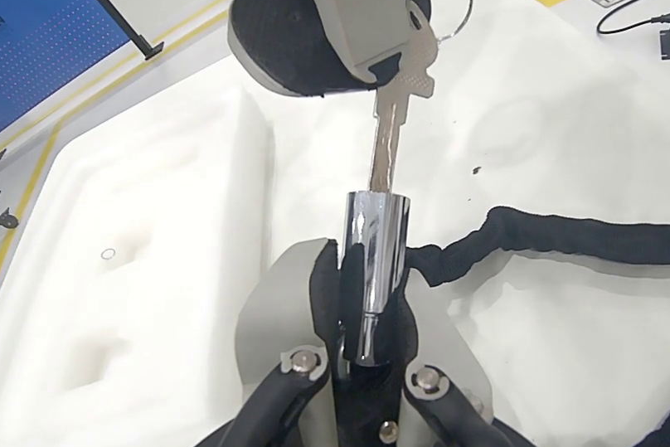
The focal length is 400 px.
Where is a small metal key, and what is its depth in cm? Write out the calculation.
Pixel: (412, 80)
Edges: (370, 189), (428, 24)
Apparent size = √((428 - 370)² + (189 - 24)²) = 175 px
Physical size ≈ 5.2 cm
Depth = focal length × physical size / apparent size = 400 × 5.2 / 175 = 11.9 cm
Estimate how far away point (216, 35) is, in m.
2.384
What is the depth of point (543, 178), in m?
0.244
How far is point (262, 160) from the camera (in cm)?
33.7
